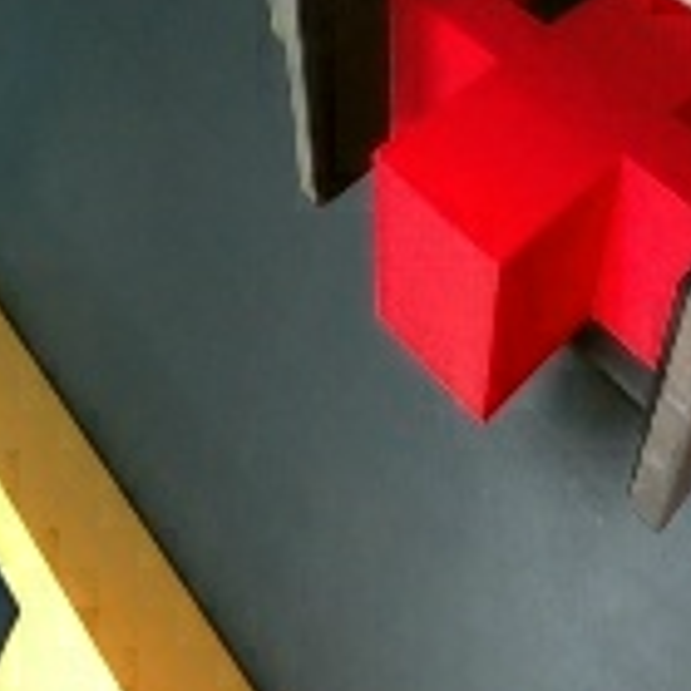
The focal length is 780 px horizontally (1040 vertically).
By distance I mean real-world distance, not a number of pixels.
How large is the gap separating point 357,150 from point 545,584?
100 mm

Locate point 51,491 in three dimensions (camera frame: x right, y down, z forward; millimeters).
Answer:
(-94, 36, 259)

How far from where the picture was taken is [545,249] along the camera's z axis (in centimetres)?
13.2

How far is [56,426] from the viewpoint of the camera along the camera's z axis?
292mm

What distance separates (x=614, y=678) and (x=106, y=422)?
0.199 metres

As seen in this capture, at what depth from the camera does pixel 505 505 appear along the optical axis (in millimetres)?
214

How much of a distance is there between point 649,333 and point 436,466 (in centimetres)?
9.1

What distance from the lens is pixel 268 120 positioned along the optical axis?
283 millimetres

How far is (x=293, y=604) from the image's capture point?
0.806 ft

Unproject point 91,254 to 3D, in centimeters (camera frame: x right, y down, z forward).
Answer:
(-9.8, -2.6, 32.0)

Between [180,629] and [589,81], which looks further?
[180,629]

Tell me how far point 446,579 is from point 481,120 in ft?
0.366

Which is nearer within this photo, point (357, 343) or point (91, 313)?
point (357, 343)

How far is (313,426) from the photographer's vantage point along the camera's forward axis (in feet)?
0.828

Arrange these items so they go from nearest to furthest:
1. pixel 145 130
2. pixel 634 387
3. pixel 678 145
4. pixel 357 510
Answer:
1. pixel 678 145
2. pixel 634 387
3. pixel 357 510
4. pixel 145 130

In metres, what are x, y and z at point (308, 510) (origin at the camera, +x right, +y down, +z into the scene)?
(-0.011, 0.040, 0.249)

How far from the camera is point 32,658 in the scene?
22.4 cm

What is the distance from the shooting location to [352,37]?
6.49 inches

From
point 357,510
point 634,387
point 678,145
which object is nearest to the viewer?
point 678,145

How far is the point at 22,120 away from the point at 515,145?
27.6 cm

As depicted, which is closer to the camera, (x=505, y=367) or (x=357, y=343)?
(x=505, y=367)

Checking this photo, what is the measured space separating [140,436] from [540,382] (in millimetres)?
151

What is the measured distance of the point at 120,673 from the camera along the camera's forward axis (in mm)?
211
